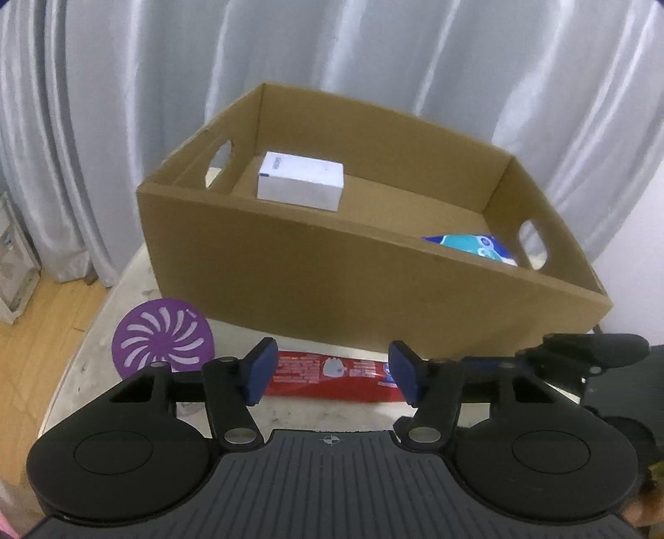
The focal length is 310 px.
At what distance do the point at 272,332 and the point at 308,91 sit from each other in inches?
11.82

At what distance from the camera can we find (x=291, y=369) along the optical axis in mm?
206

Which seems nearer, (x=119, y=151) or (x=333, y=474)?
(x=333, y=474)

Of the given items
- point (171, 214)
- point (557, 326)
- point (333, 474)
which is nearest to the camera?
point (333, 474)

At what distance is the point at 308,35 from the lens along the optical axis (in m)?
0.361

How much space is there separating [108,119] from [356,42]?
44.8 cm

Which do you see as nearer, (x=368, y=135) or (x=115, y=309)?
(x=115, y=309)

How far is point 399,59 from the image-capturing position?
0.402m

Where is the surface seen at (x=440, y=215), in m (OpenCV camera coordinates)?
(0.154, -0.089, 0.421)

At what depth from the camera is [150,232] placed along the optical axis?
0.155 metres

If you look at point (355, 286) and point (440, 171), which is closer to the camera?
point (355, 286)

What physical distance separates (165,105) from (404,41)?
424 millimetres

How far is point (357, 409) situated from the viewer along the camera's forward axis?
215 millimetres

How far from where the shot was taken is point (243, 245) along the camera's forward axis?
0.162 m

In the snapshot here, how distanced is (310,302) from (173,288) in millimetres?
97

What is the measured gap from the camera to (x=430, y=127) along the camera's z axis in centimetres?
37.2

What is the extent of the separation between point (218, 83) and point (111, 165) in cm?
26.4

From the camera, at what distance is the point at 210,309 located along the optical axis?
21.0 centimetres

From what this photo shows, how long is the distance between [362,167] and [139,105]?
41.2 centimetres

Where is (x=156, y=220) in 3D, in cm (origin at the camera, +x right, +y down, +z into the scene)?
(-9.8, -3.1, 14.8)

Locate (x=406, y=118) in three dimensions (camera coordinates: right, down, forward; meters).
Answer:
(0.099, -0.215, 0.370)

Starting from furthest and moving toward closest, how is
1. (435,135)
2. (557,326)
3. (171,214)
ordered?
(435,135) > (557,326) > (171,214)

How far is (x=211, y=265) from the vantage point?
17.3cm
